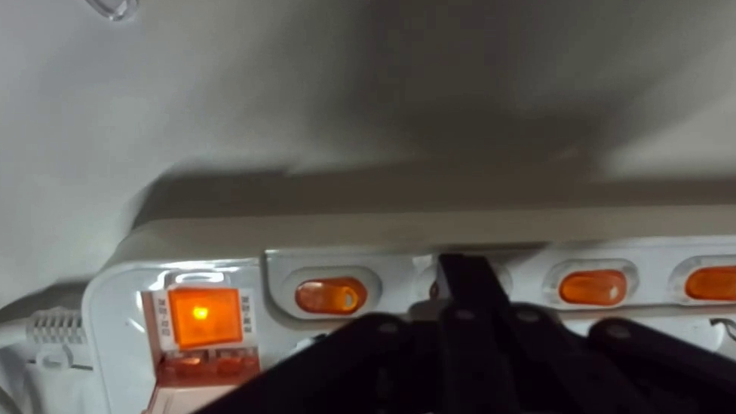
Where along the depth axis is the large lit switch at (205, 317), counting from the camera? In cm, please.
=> About 16.4 centimeters.
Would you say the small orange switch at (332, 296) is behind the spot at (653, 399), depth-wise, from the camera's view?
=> Yes.
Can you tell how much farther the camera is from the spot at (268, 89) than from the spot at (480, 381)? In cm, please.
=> About 8.8 centimeters.
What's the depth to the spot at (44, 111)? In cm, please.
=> About 17.9 centimeters.
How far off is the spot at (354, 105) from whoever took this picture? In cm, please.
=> About 18.7 centimeters.
